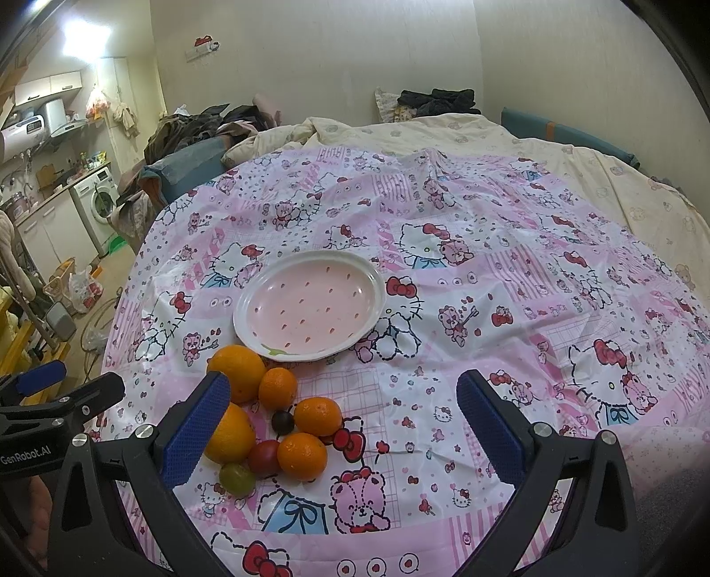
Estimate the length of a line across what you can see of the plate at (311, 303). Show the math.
Real span ≈ 19.8 cm
Edges: (237, 335), (380, 276)
Span in pixels = sqrt((380 - 237)^2 + (335 - 276)^2) = 155 px
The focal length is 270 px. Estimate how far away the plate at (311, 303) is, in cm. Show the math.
Distance from the camera = focal length * real span / span in pixels = 270 * 19.8 / 155 = 34.5 cm
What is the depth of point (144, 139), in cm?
212.8
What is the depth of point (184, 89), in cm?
110.1
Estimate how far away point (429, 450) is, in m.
0.197
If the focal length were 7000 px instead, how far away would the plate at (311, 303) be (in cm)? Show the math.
Distance from the camera = focal length * real span / span in pixels = 7000 * 19.8 / 155 = 894.2 cm
